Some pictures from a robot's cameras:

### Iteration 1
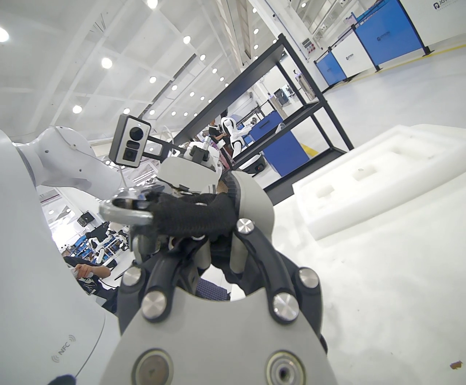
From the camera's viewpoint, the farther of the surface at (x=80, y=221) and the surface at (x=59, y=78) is the surface at (x=80, y=221).
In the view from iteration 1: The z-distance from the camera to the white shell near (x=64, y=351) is 0.22m.
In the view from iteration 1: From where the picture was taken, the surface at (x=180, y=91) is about 5.81m away.

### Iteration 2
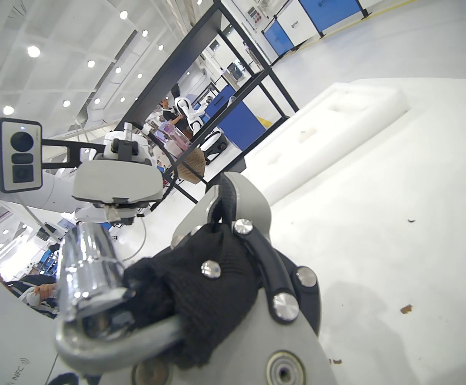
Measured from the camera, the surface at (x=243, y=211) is 0.10m away.
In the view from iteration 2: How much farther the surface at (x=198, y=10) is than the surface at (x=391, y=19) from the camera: 2.80m.

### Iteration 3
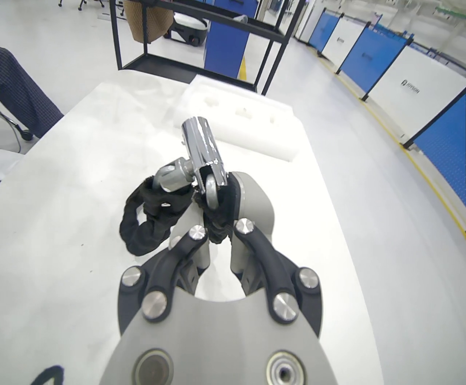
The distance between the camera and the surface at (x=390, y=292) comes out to 0.96m.
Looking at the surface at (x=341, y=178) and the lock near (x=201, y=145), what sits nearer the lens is the lock near (x=201, y=145).

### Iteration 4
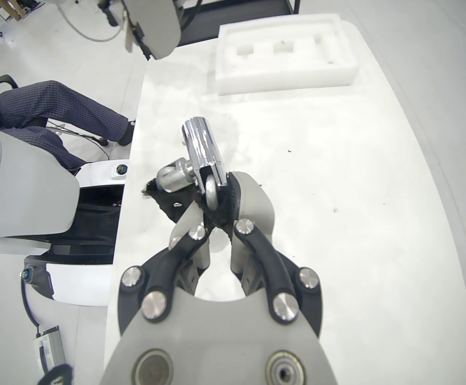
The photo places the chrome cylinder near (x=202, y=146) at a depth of 0.10m.
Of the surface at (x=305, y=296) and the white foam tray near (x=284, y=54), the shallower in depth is the surface at (x=305, y=296).
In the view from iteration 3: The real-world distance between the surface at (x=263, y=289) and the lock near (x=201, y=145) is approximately 0.08m.
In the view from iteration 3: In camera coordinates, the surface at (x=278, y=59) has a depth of 0.73m.

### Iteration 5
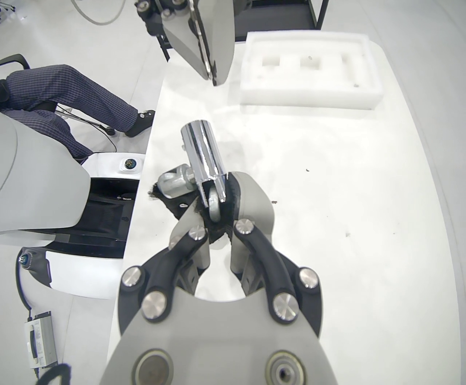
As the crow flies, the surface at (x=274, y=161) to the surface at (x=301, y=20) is 0.96m.
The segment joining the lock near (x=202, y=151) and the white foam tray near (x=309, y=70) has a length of 0.42m.

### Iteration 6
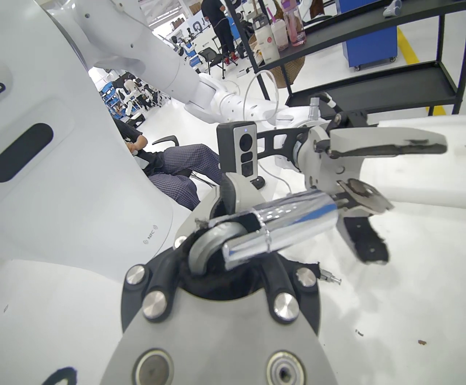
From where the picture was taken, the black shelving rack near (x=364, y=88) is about 0.90m away.
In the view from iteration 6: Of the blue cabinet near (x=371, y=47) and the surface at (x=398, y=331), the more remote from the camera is the blue cabinet near (x=371, y=47).
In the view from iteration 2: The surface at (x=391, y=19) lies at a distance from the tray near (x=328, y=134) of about 3.27m.
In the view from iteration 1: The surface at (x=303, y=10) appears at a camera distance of 4.67m.
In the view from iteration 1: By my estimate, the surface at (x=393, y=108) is 1.81m from the camera.
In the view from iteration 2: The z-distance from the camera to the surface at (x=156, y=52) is 5.27m.
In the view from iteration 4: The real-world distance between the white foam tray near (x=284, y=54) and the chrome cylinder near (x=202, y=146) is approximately 0.43m.
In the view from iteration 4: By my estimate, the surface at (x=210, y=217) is 0.10m from the camera.
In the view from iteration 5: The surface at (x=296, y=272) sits 0.07m from the camera.
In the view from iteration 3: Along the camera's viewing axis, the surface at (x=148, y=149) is 0.34m out.
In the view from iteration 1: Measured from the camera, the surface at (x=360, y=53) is 3.33m away.
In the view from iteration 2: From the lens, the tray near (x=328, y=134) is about 0.32m away.
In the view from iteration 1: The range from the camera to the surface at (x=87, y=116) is 4.62m.
